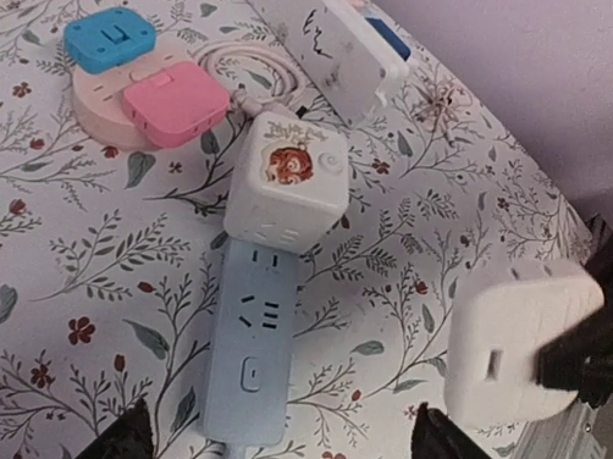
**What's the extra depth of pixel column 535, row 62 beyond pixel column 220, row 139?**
0.179 metres

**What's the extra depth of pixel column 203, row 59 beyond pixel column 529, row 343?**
0.225 metres

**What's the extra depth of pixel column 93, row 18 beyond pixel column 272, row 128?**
0.046 metres

